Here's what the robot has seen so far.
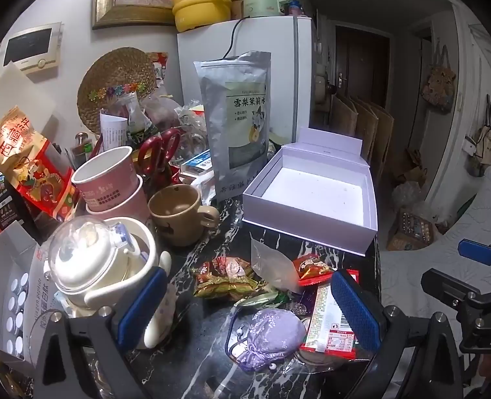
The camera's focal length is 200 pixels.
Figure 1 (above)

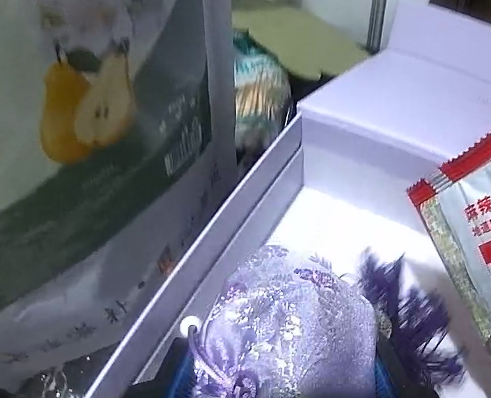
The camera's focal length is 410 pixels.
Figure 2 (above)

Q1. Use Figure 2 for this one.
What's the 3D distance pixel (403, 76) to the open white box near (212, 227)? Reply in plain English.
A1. Straight-line distance, pixel (403, 76) to the open white box near (212, 227): 20.4 cm.

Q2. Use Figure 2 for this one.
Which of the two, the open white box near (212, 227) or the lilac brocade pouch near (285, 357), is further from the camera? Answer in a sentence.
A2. Of the open white box near (212, 227) and the lilac brocade pouch near (285, 357), the more remote from the camera is the open white box.

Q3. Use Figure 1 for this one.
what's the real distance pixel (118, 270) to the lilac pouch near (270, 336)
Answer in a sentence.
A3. The distance from pixel (118, 270) to the lilac pouch near (270, 336) is 15.6 cm.

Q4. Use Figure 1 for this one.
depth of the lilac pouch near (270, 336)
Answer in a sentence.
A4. The lilac pouch near (270, 336) lies at roughly 16.6 cm from the camera.

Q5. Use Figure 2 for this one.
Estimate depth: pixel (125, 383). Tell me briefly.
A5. The depth of pixel (125, 383) is 13.6 cm.

